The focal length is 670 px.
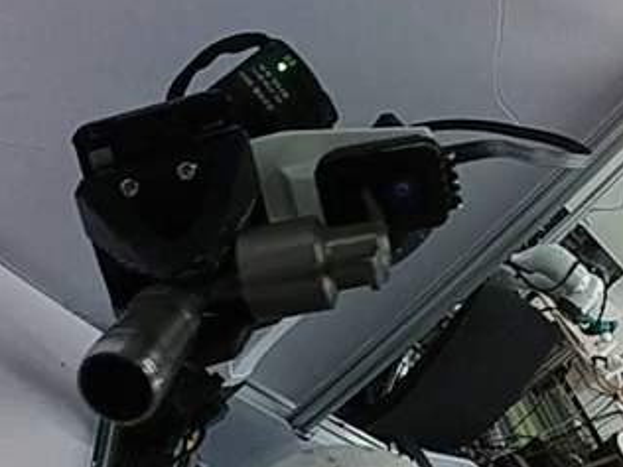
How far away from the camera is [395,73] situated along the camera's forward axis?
751 millimetres

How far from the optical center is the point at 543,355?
1.75 metres

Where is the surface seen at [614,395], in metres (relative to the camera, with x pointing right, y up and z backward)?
(1.274, -0.700, -2.598)

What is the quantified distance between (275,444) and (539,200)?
49.5 centimetres

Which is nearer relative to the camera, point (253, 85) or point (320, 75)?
point (253, 85)

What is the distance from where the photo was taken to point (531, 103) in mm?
785

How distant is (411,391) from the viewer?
1.50m

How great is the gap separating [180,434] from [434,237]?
404 mm

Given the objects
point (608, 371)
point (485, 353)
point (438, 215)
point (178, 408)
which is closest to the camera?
point (438, 215)

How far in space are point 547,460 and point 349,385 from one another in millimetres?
2283

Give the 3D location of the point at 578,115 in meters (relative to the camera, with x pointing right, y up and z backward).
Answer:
(0.339, 0.149, -0.797)

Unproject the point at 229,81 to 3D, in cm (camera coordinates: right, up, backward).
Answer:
(-4.2, 7.7, -33.3)

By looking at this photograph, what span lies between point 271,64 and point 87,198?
139 millimetres

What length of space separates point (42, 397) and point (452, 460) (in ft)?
3.93

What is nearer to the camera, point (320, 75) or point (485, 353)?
point (320, 75)

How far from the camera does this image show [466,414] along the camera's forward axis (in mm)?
1684

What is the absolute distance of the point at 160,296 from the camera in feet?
0.61

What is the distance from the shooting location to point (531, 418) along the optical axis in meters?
3.62

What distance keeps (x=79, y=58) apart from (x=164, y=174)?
0.55m

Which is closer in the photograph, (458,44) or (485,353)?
(458,44)

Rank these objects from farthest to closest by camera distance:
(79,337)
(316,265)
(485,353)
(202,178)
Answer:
1. (485,353)
2. (79,337)
3. (202,178)
4. (316,265)

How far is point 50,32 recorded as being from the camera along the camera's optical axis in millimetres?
691

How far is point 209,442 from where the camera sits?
0.82 m
